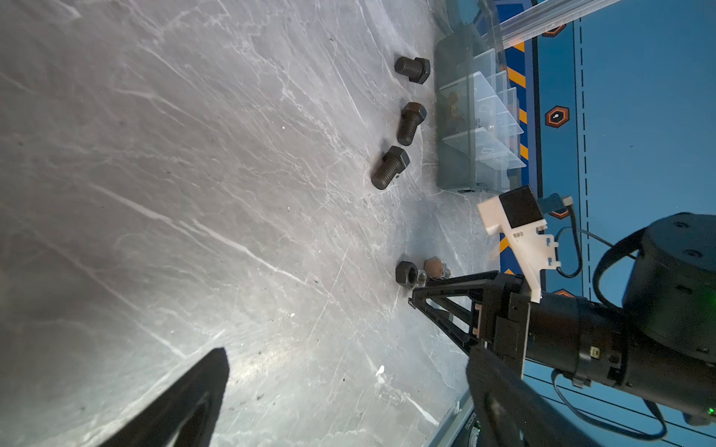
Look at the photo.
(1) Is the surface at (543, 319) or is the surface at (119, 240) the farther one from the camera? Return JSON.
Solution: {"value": "surface at (543, 319)"}
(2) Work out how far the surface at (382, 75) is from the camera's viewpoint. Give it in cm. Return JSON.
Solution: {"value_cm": 25.9}
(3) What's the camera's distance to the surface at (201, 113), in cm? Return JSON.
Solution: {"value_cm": 13.7}
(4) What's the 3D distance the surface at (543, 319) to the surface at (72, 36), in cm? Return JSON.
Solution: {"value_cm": 32.5}
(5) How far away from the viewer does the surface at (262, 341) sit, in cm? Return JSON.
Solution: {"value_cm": 16.1}
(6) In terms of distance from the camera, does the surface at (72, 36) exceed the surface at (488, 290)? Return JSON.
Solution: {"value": false}
